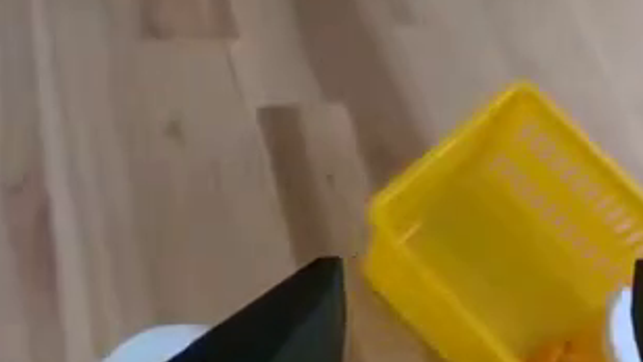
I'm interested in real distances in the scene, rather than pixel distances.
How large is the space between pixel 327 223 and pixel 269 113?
0.060m

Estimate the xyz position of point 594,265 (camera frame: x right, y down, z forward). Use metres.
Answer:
(0.132, 0.041, 0.313)

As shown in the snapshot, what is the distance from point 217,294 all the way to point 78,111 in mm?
96

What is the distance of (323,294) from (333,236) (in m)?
0.210

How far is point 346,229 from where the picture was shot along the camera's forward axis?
0.304 meters

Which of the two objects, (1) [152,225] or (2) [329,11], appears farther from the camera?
(2) [329,11]

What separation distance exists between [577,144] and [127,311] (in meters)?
0.197

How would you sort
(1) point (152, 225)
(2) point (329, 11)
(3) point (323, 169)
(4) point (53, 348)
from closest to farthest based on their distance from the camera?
1. (4) point (53, 348)
2. (1) point (152, 225)
3. (3) point (323, 169)
4. (2) point (329, 11)

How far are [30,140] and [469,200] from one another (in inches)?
7.52

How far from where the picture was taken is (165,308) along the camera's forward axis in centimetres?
26.8

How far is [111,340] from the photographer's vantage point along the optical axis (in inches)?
10.16

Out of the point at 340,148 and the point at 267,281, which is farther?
the point at 340,148

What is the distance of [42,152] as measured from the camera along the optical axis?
0.932 feet

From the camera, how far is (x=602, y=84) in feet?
1.321

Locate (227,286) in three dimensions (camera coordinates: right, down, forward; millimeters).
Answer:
(-36, 41, 278)

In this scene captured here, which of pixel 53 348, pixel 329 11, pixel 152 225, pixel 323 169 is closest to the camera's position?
pixel 53 348

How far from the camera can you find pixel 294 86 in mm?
334

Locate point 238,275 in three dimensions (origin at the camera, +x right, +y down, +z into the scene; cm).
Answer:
(-3.2, 3.8, 28.2)

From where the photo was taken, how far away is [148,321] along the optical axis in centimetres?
26.4

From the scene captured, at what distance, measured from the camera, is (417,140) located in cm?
33.9

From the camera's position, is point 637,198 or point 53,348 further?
point 637,198

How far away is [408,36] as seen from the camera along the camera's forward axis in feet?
1.222

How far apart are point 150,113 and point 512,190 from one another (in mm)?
171
